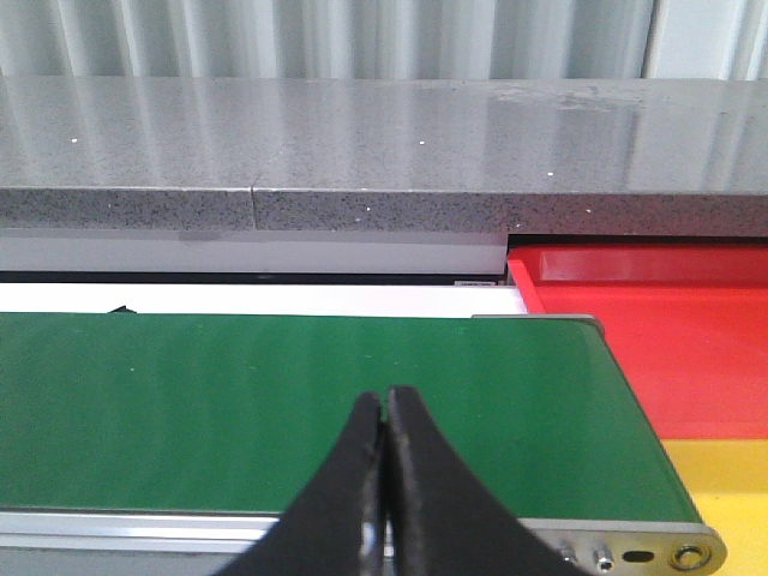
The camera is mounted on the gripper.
> What lateral offset separates the yellow tray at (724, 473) from the gripper's fingertips? Roughly is fine.
Something like 0.18 meters to the right.
> After a 0.08 meters push forward along its pointing axis, is the end effector still shy of the yellow tray?
yep
